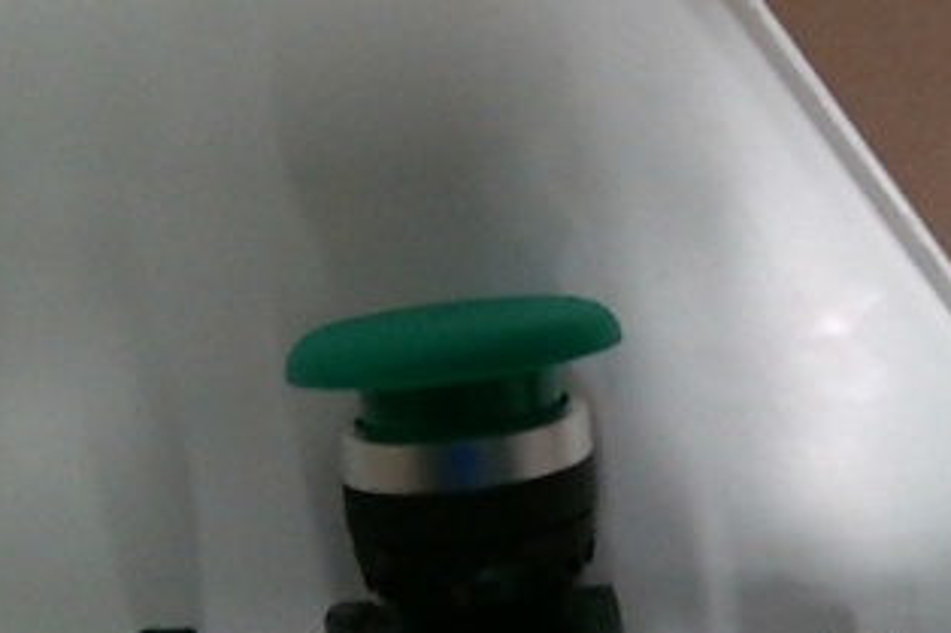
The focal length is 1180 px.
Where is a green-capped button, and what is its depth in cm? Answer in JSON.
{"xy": [446, 371], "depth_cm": 12.9}
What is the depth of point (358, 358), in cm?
12.9
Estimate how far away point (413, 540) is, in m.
0.130
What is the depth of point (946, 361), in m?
0.170
